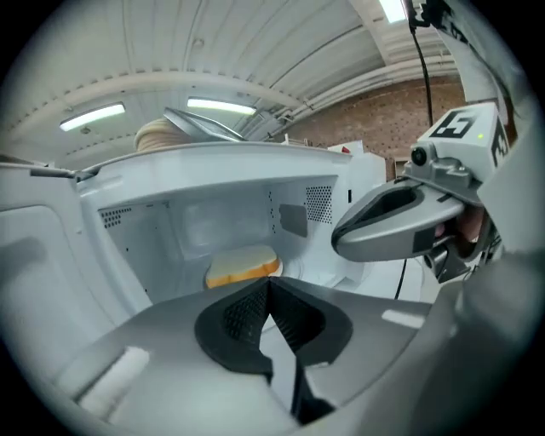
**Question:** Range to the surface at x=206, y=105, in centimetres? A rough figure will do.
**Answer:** 150 cm or so.

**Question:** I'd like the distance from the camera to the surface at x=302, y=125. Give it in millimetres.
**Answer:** About 2472 mm from the camera.

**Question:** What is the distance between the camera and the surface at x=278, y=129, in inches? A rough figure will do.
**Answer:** About 114 in from the camera.

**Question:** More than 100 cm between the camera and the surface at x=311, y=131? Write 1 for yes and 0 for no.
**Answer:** 1

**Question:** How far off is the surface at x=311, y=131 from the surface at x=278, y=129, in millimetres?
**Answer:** 931 mm or so.

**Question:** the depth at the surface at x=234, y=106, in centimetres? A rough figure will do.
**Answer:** It's about 169 cm away.

